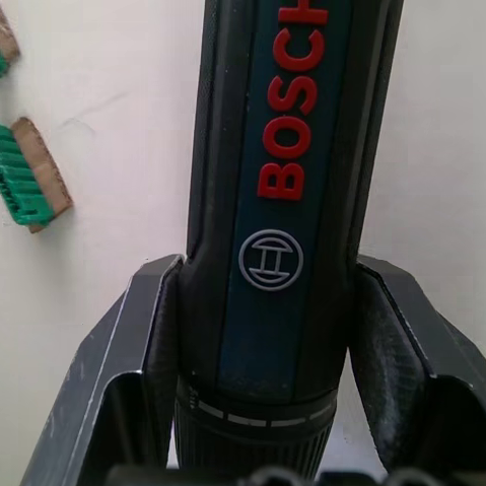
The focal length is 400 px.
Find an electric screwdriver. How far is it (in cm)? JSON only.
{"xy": [295, 71], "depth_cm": 6.5}
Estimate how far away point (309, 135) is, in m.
0.067
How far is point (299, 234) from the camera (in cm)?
7.1
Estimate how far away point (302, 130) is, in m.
0.067
